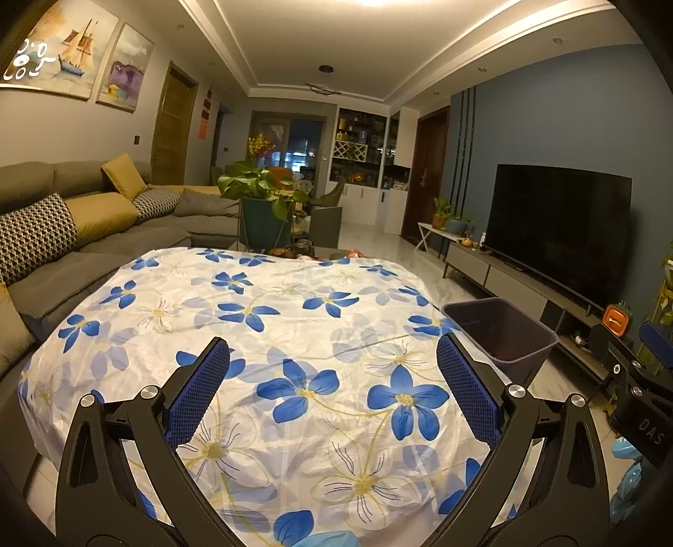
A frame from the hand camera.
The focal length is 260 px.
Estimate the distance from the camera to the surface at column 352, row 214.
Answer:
510 centimeters.
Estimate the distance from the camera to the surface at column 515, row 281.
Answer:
148 centimeters.
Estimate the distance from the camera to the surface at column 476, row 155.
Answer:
247 centimeters.
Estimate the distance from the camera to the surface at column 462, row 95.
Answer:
259 centimeters.
